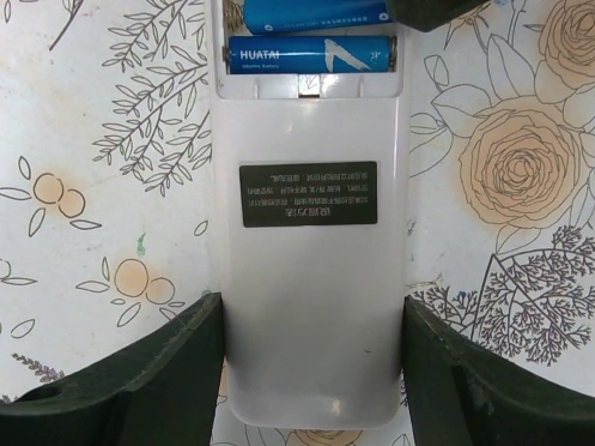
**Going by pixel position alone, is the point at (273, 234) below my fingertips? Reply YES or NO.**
NO.

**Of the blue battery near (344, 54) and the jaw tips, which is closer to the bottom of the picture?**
The jaw tips.

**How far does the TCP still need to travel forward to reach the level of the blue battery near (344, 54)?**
3.6 cm.

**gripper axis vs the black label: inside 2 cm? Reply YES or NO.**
NO.

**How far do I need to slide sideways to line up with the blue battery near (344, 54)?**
Right: 0.8 cm.

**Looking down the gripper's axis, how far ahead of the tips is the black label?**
1.2 cm.

